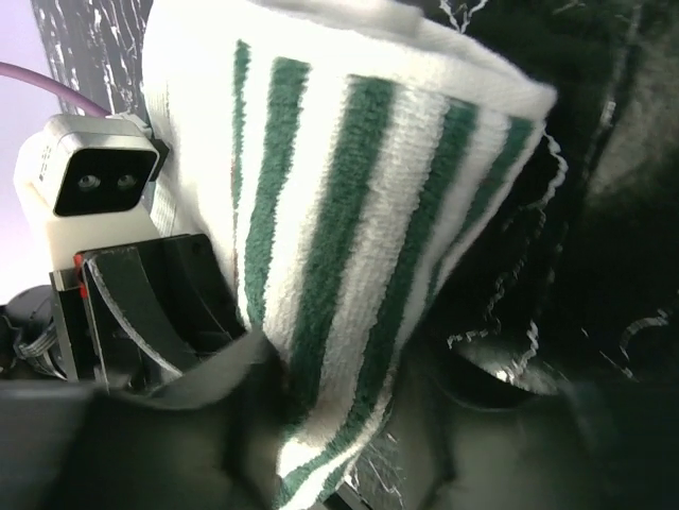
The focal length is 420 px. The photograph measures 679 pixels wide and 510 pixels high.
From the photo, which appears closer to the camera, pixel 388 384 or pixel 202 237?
pixel 388 384

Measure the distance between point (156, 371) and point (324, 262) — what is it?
130 millimetres

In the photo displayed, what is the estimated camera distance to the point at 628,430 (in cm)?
3.2

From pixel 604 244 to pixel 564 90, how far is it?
0.037 meters

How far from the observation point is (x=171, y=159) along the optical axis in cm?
22.1

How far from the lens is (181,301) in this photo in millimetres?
210

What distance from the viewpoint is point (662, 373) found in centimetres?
9.7

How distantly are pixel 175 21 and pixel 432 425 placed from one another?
20.0cm

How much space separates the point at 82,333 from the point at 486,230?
183 mm

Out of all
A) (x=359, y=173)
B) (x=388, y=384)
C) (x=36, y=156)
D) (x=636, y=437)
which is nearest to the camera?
(x=636, y=437)

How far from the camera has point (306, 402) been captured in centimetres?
11.2

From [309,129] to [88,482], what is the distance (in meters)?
0.067

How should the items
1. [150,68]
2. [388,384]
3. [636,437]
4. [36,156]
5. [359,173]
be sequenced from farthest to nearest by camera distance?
[150,68], [36,156], [388,384], [359,173], [636,437]

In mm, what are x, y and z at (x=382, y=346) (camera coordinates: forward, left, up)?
(103, -10, -22)

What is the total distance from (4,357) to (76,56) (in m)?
0.295

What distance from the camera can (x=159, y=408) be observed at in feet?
0.141

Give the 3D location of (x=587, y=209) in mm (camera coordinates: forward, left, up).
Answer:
(99, -58, 12)

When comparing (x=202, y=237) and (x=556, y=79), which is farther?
(x=202, y=237)

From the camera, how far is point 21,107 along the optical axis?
50.1 cm

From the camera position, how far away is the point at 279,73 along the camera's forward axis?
0.273 ft

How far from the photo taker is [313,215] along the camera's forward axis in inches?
3.46

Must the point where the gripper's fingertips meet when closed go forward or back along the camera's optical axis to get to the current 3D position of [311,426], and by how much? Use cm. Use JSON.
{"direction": "back", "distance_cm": 3.2}

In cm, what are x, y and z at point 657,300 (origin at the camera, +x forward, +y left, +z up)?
(9.3, -7.1, -0.9)

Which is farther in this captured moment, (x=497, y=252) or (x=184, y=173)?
(x=184, y=173)

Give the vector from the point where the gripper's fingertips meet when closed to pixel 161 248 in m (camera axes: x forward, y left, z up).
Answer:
(0.062, 0.091, 0.025)

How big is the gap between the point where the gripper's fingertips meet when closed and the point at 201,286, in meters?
0.095

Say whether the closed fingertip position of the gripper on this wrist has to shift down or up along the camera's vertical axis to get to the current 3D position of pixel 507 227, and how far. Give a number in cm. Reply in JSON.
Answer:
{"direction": "up", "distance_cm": 2.8}
